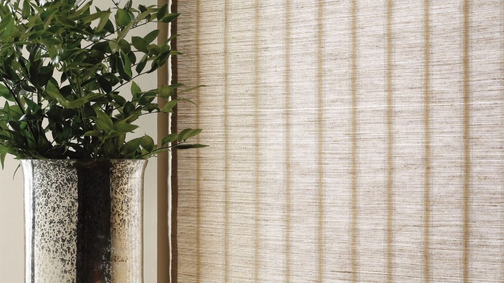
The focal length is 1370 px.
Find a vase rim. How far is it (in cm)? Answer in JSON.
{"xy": [82, 162], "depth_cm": 200.9}
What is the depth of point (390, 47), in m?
2.16
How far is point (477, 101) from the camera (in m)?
2.05
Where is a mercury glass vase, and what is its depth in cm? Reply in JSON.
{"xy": [80, 267], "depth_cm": 200.4}
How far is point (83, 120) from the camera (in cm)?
203.0
